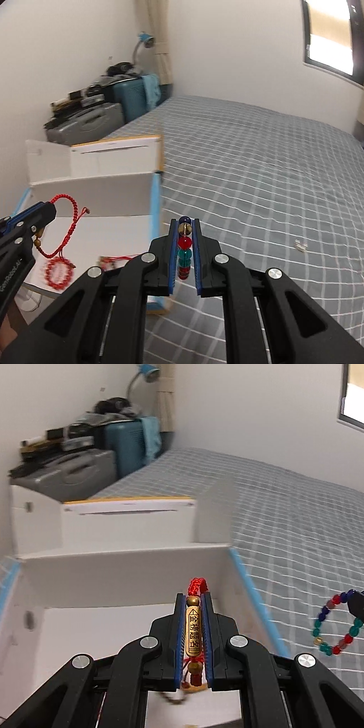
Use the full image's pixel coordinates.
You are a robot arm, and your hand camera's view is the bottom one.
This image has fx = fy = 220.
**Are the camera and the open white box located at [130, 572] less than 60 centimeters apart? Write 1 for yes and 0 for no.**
1

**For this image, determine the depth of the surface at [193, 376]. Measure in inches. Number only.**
39.9

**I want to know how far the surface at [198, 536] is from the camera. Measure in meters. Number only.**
0.537

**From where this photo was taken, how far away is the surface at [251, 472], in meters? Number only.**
1.042

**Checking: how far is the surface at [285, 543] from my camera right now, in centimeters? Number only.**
59.3

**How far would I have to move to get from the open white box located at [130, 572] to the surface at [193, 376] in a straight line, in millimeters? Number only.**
1271

